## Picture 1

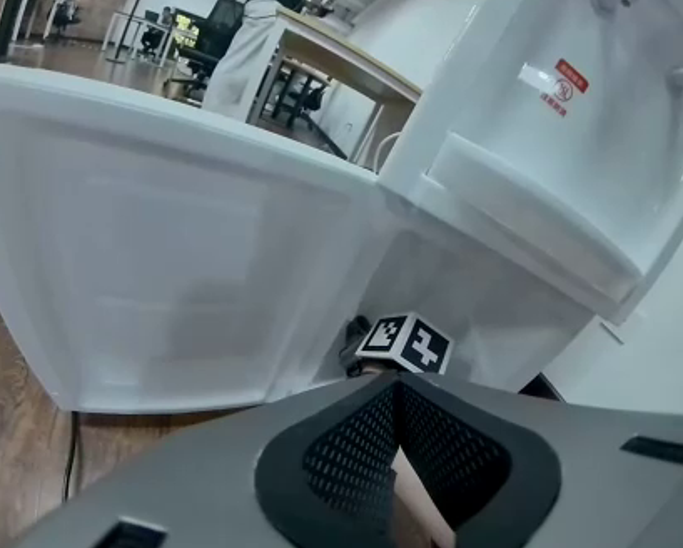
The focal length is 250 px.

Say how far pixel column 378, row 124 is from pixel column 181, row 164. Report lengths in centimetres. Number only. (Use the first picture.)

206.2

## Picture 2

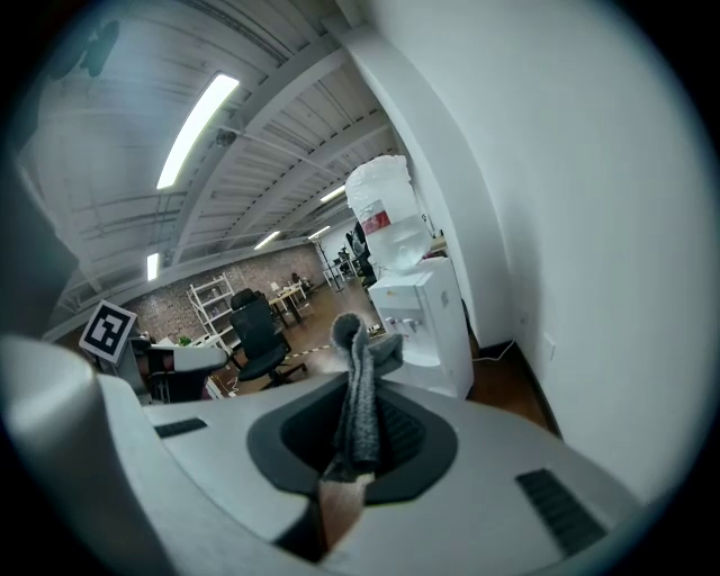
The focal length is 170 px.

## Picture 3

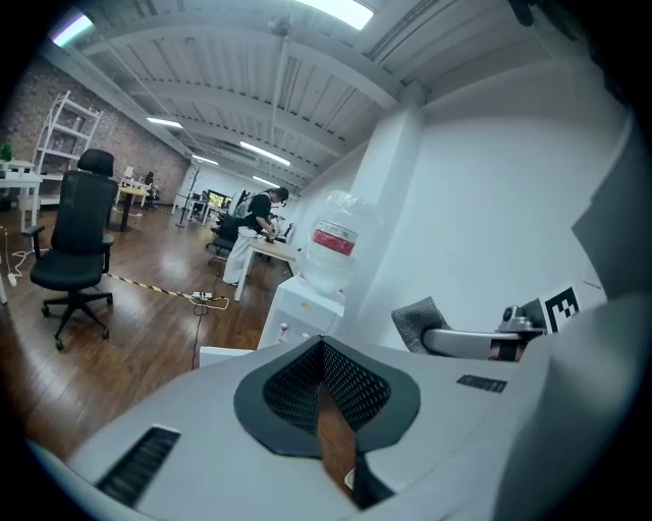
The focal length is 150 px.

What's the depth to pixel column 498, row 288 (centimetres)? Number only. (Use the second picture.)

84.8

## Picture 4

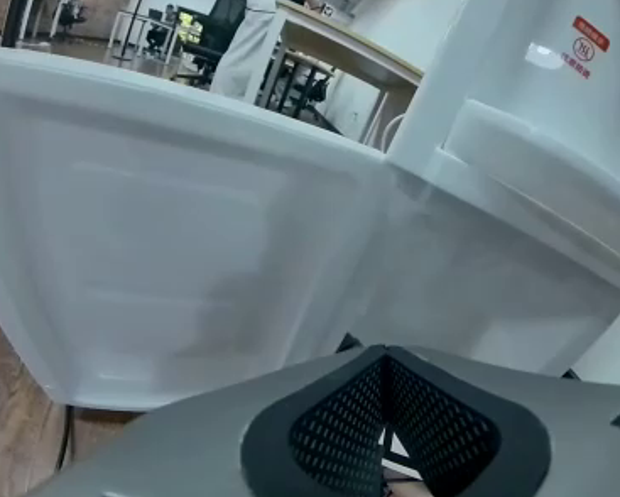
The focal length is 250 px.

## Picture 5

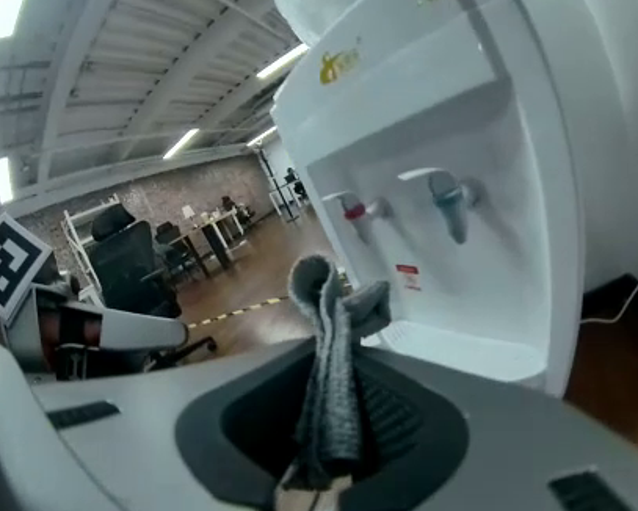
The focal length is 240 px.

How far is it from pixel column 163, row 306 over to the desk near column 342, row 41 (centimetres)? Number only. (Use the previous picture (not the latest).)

118.3

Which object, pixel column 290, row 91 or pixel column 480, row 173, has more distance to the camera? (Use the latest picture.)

pixel column 290, row 91

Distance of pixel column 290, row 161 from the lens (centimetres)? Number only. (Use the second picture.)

246.4

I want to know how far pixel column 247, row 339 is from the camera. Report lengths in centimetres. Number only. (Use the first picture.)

25.2

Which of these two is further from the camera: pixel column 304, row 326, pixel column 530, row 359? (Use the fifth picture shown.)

pixel column 304, row 326

